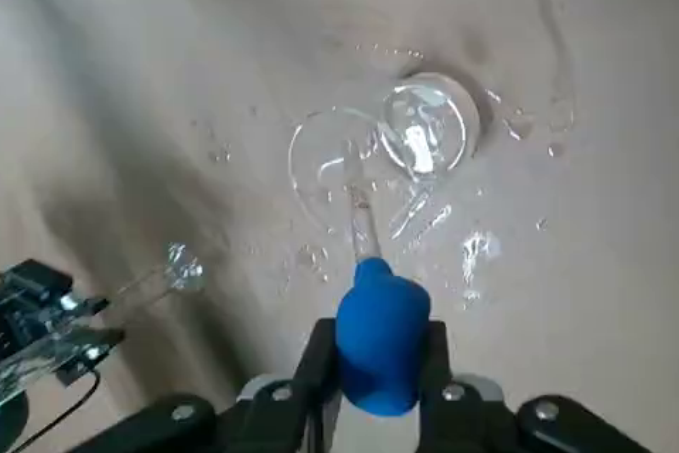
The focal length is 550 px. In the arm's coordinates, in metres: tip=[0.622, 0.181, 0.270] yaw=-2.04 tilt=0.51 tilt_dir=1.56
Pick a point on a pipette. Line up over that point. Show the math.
Pipette: pixel (384, 337)
Going straight down, the gripper lands at: (575, 118)
Offset right in the image ≈ 0.010 m, after correcting for the viewing angle (in raw pixels, the point is left of the landing spot)
Offset up in the image ≈ 0.016 m, after correcting for the viewing angle (in raw pixels, the point is below the landing spot)
Image right, in the arm's axes = (cos(yaw), sin(yaw)) = (cos(-2.04), sin(-2.04)) = (-0.452, -0.892)
Image up, in the arm's axes = (-sin(yaw), cos(yaw)) = (0.892, -0.452)
Move = offset right * image right + offset up * image up = 0.010 * (-0.452, -0.892) + 0.016 * (0.892, -0.452) = (0.010, -0.016) m
Target = tip + move = (0.622, 0.181) + (0.010, -0.016) = (0.632, 0.165) m
Distance to move = sqrt(0.010^2 + (-0.016)^2) = 0.019 m
Lined up to begin with (within 0.02 m)? 0.019 < 0.02, so yes
